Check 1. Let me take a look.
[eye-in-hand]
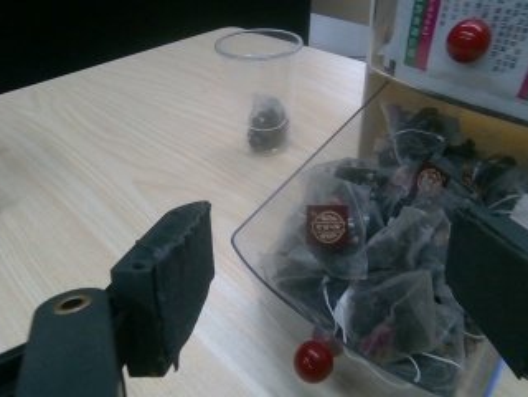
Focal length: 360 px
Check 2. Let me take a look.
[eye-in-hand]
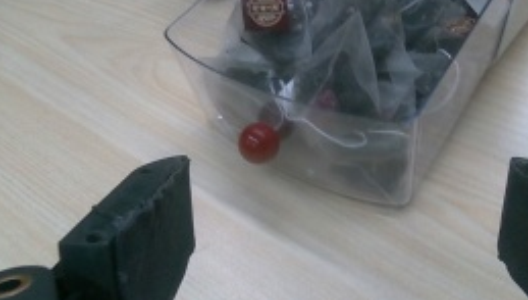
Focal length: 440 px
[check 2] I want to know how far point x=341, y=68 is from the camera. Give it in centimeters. Somewhere near 17.0 cm.
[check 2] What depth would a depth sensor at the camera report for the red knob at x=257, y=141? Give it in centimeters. About 18.2 cm.
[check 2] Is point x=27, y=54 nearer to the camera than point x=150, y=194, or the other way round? It looks like point x=150, y=194 is nearer.
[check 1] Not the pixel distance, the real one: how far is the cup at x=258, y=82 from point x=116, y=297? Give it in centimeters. It's about 23.7 cm.
